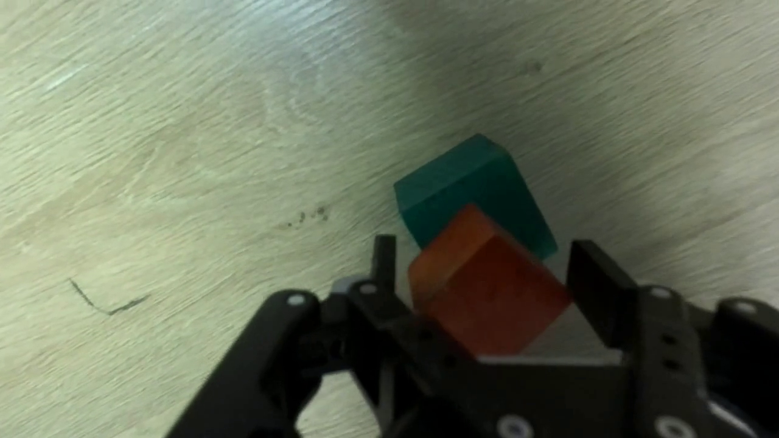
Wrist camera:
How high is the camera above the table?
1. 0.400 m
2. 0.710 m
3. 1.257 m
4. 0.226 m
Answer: 4.
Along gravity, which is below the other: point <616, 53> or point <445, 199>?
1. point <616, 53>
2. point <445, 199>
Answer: 1.
